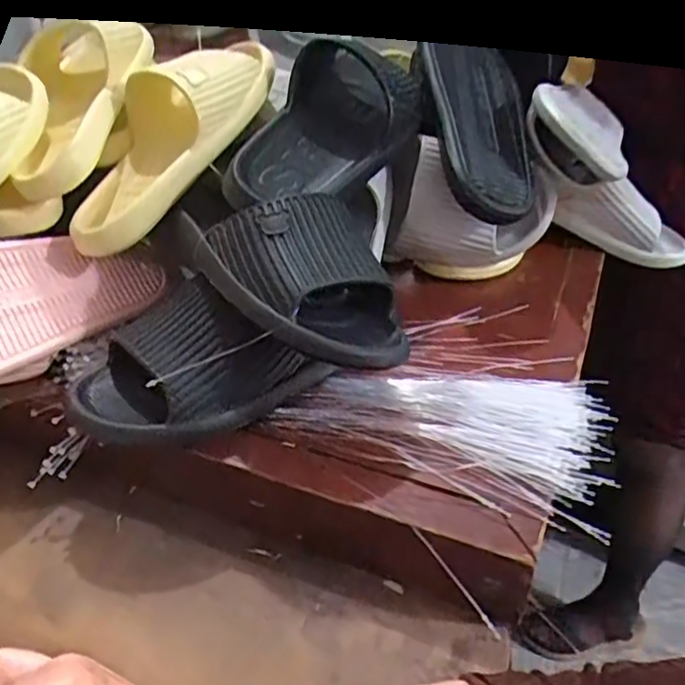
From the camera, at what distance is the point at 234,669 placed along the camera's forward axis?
15.53 inches

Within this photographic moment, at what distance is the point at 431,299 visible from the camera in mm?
654

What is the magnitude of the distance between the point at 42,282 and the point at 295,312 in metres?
0.23

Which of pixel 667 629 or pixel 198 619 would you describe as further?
pixel 667 629

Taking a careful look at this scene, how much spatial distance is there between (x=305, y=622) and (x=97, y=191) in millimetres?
378

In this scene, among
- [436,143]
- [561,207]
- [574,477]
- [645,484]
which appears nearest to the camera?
[574,477]

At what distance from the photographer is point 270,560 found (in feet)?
1.50

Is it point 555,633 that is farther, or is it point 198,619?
point 555,633

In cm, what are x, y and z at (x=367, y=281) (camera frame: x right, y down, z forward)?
(1.7, -4.2, 44.5)

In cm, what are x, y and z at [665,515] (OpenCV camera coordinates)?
(54.1, 28.9, 108.3)

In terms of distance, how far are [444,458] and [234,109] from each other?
0.32 m

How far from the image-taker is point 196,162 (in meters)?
0.52

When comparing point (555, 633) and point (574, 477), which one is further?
point (555, 633)

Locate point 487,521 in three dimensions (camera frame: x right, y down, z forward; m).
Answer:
(0.091, 0.112, 0.405)

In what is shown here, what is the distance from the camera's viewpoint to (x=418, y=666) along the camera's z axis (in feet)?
1.29

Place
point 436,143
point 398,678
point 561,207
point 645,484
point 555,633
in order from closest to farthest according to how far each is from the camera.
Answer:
point 398,678 → point 436,143 → point 561,207 → point 645,484 → point 555,633

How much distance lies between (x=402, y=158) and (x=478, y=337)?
6.88 inches

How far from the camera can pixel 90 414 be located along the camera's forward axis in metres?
0.44

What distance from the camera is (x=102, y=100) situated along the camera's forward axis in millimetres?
530

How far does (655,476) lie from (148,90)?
89.9 centimetres

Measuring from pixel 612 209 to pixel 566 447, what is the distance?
33.6 cm

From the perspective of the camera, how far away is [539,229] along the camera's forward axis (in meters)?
0.64

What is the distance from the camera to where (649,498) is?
103.9cm
